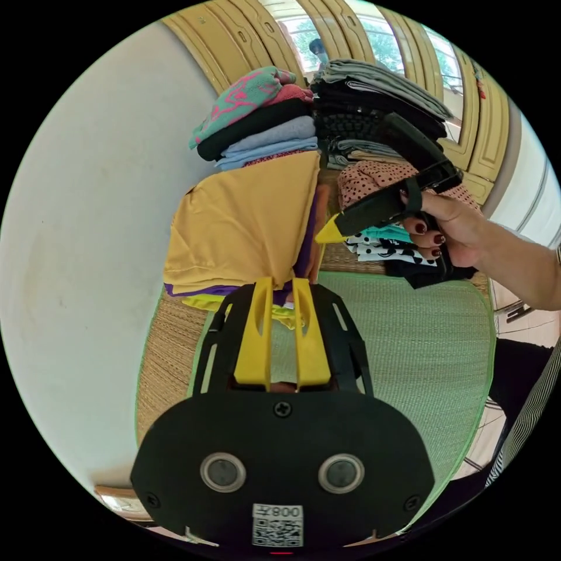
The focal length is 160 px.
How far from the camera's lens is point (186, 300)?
38.0cm
